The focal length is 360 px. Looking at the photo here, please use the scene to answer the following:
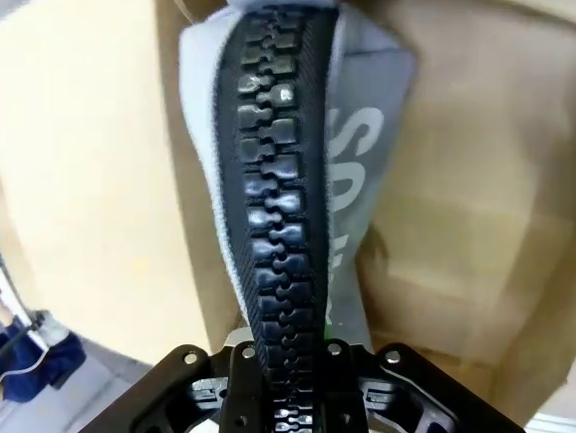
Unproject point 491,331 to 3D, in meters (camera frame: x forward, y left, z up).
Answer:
(0.214, -0.141, -0.079)

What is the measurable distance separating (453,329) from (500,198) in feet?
0.347

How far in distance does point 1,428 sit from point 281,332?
3874 mm

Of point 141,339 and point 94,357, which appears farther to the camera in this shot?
point 94,357

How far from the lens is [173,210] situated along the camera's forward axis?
156mm

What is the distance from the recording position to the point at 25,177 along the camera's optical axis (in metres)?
0.187

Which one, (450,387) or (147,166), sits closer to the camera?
(450,387)

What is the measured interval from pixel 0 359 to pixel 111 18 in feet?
7.648

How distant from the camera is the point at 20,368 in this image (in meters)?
1.662

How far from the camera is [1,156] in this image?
0.617 ft

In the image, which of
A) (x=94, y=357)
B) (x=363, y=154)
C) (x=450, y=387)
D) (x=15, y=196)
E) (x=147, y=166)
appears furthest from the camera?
(x=94, y=357)

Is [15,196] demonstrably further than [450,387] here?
Yes

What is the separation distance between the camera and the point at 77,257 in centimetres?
20.3

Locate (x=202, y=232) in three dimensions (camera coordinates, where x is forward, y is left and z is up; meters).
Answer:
(0.173, 0.041, -0.008)

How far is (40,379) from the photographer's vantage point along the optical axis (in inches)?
71.68

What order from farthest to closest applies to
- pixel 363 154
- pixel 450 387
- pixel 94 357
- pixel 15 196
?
pixel 94 357 → pixel 15 196 → pixel 363 154 → pixel 450 387

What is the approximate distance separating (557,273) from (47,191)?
0.301 meters

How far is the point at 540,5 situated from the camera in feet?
0.206

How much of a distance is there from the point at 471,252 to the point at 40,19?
0.263 meters

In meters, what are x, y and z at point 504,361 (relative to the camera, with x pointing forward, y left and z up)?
(0.208, -0.152, -0.100)

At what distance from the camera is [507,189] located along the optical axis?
167 mm

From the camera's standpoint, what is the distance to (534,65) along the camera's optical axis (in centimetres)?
13.1

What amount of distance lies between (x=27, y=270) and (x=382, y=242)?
0.274m
